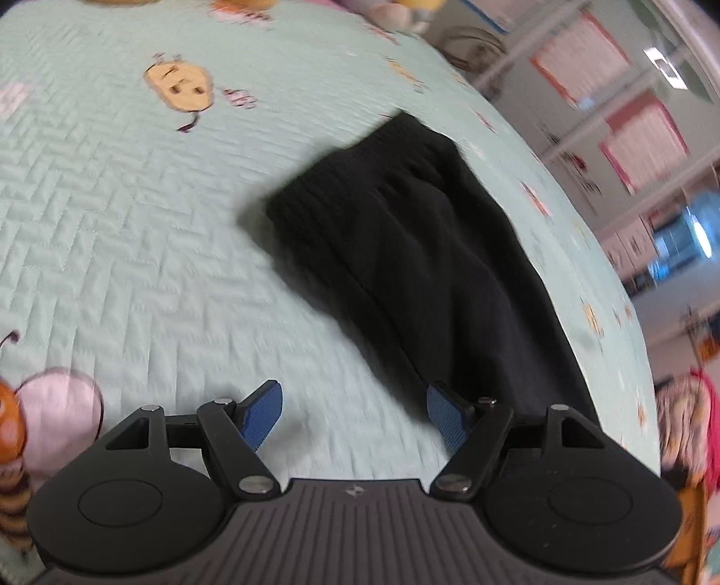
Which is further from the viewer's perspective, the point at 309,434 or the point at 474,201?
the point at 474,201

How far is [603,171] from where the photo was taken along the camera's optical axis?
1.61 meters

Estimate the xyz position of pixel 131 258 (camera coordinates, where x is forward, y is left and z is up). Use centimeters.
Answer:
(16.4, 13.2, 2.8)

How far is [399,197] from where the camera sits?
0.781ft

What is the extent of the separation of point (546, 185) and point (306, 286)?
1.06 m

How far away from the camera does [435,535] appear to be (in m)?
0.05

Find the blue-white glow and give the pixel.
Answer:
(697, 229)

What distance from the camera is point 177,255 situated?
0.18m

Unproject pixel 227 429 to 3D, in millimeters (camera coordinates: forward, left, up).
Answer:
(83, 35, -34)

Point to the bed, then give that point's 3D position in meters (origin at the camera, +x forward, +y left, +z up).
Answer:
(113,252), at (0.158, 0.142, 0.031)

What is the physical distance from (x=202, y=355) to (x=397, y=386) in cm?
13.7

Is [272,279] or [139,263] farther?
[272,279]

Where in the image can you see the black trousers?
[419, 252]

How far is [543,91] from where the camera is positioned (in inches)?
60.90

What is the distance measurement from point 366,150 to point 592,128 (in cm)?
220.7

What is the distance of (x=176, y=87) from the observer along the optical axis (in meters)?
0.24

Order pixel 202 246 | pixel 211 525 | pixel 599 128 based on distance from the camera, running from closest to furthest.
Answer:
pixel 211 525 < pixel 202 246 < pixel 599 128

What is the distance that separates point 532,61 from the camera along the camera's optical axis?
4.794 ft

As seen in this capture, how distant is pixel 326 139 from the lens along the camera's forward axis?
32.5cm

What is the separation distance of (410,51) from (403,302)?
1.00m
